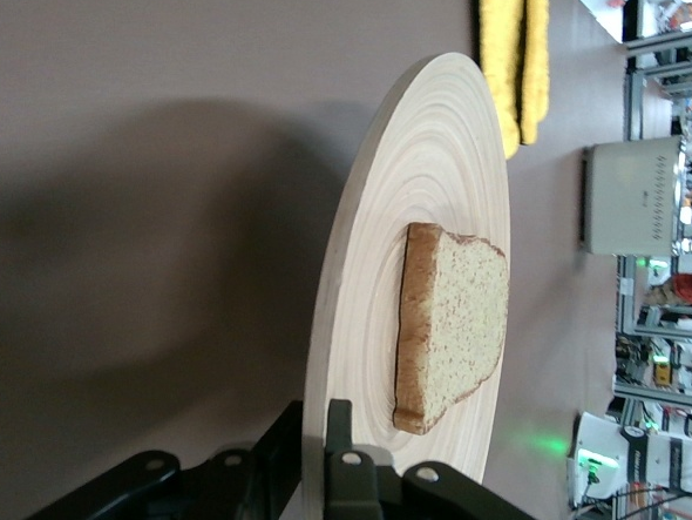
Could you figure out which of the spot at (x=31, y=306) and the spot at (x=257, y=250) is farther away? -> The spot at (x=257, y=250).
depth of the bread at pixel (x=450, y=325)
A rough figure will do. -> 0.24 metres.
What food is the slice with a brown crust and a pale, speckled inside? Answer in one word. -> Bread
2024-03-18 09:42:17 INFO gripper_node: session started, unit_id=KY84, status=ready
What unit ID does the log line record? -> The log line records the unit ID KY84.
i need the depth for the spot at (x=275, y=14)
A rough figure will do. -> 0.27 metres.
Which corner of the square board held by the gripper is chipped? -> The board held by the gripper is round, so it has no corners.
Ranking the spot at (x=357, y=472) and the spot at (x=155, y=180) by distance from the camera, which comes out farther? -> The spot at (x=155, y=180).
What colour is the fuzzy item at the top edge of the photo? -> Bright yellow
